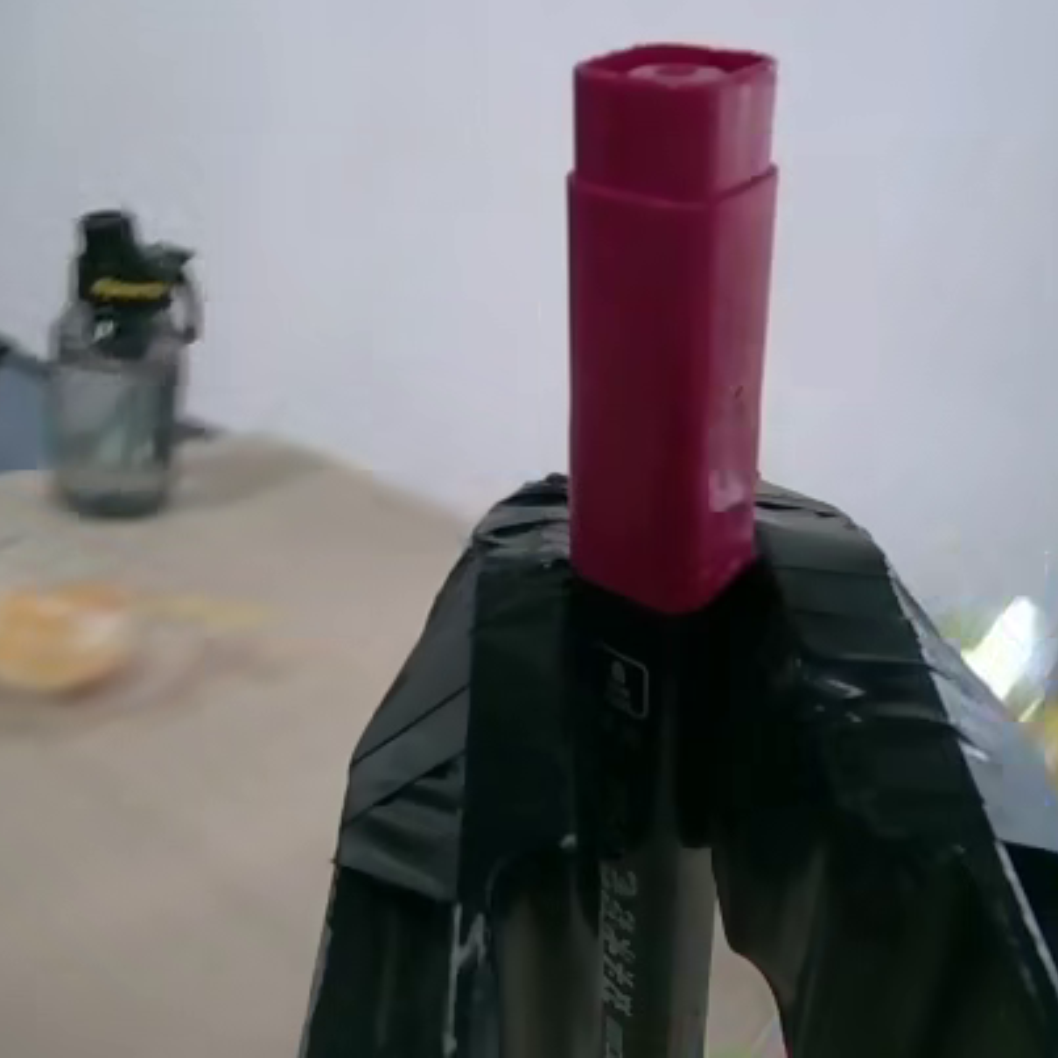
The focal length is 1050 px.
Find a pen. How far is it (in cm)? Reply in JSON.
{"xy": [673, 413], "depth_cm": 6.6}
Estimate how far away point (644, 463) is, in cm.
6.8
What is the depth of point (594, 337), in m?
0.07
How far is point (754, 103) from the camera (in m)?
0.06
